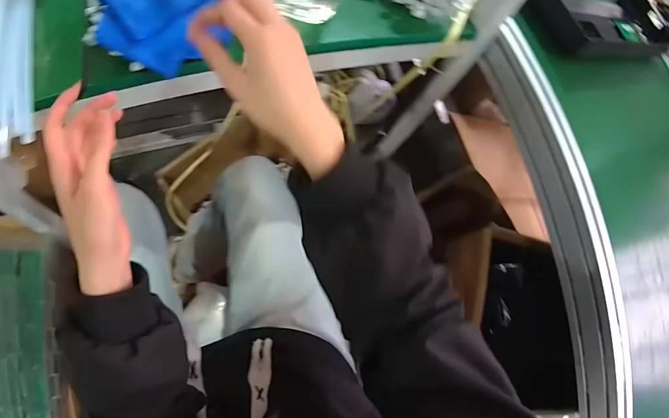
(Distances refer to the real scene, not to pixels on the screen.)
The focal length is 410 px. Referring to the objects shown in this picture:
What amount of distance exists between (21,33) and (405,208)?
45.5 centimetres

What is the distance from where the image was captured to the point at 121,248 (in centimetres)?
27.3

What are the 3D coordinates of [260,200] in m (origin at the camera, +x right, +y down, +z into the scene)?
(-0.105, -0.012, 0.577)

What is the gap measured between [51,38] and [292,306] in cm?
45.6

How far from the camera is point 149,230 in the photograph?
52.2cm

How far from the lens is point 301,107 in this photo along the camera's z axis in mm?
289

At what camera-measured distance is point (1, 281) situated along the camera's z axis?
0.64 m

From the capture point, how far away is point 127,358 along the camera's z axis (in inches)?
10.75

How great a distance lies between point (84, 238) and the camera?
0.792 feet

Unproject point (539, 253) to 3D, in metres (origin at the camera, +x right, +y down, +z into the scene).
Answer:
(0.423, 0.091, 0.748)

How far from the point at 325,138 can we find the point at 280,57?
0.07 metres

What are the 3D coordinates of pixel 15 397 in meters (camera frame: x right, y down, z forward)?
(-0.618, 0.410, 0.573)

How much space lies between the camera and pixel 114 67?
360 millimetres

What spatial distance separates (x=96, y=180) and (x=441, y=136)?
1.22 meters

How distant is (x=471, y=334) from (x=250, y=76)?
27.8cm

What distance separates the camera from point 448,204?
1103 millimetres

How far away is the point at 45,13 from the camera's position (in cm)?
35.7
